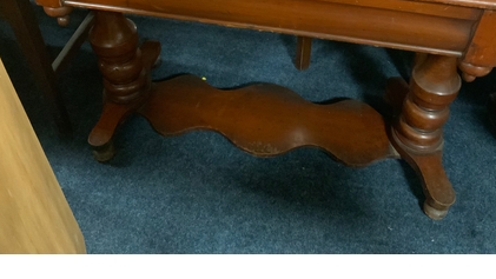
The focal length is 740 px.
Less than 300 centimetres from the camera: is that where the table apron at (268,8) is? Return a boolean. True
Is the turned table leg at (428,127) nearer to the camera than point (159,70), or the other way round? The turned table leg at (428,127) is nearer the lens.
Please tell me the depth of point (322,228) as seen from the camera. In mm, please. Approximately 1781 millimetres.
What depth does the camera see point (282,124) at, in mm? The depth is 1950 millimetres.
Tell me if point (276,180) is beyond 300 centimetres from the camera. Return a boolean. False
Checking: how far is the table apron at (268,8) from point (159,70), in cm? Around 81.1 centimetres, point to point.
